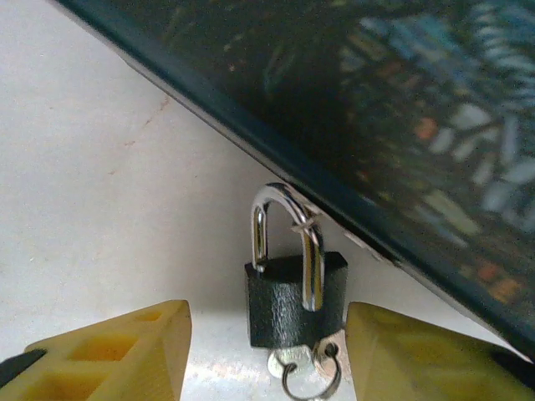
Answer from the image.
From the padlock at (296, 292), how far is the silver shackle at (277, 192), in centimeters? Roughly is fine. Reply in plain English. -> Straight-line distance, the padlock at (296, 292) to the silver shackle at (277, 192): 3cm.
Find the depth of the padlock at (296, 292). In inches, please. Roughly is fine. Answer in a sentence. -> From the lens, the padlock at (296, 292) is about 4in away.
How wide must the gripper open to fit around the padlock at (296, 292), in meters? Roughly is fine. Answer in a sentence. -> The true width of the padlock at (296, 292) is 0.03m.
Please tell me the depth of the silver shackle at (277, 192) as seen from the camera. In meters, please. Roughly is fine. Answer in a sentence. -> The camera is separated from the silver shackle at (277, 192) by 0.08m.
